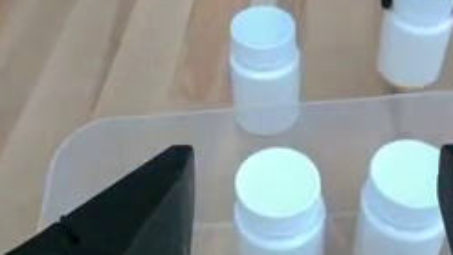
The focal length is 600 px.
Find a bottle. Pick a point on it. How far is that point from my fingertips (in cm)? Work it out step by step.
Where the fingertips would meet: at (331, 177), depth: about 10.9 cm
Bottle: at (419, 30), depth: about 33.3 cm
Ahead = object depth - fingertip depth = 33.3 - 10.9 = 22.4 cm
Right of the fingertips: about 7.1 cm
Down from the fingertips: about -4.4 cm
Straight-line distance = sqrt(ahead^2 + right^2 + down^2) = sqrt(22.4^2 + 7.1^2 + (-4.4)^2) = 23.9 cm
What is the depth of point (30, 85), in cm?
39.7
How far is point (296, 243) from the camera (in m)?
0.25
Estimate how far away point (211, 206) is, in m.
0.32
